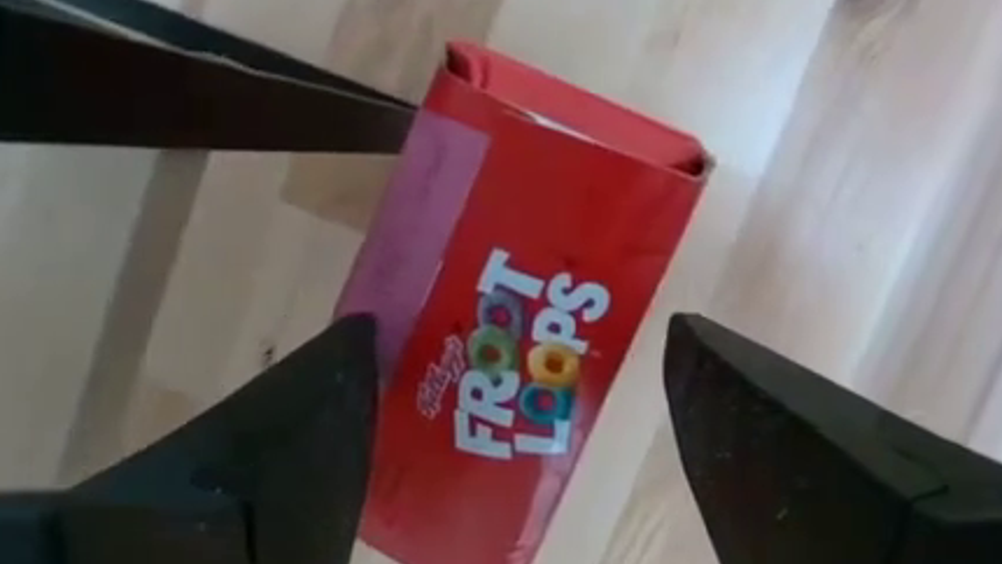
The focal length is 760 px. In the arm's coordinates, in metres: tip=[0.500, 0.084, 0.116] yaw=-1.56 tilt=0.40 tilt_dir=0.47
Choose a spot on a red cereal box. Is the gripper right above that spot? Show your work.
Red cereal box: pixel (530, 388)
Going straight down, the gripper lands at: (525, 346)
Error right in the image ≈ 0.001 m
Error up in the image ≈ -0.005 m
Image right, in the arm's axes = (cos(yaw), sin(yaw)) = (cos(-1.56), sin(-1.56)) = (0.011, -1.000)
Image up, in the arm's axes = (-sin(yaw), cos(yaw)) = (1.000, 0.011)
Move = error right · image right + error up · image up = 0.001 · (0.011, -1.000) + (-0.005) · (1.000, 0.011) = (-0.005, -0.001) m
Target = tip + move = (0.500, 0.084) + (-0.005, -0.001) = (0.495, 0.083) m
Distance to move = √((-0.005)² + (-0.001)²) = 0.005 m
Lined up (within 0.02 m)? 0.005 < 0.02, so yes
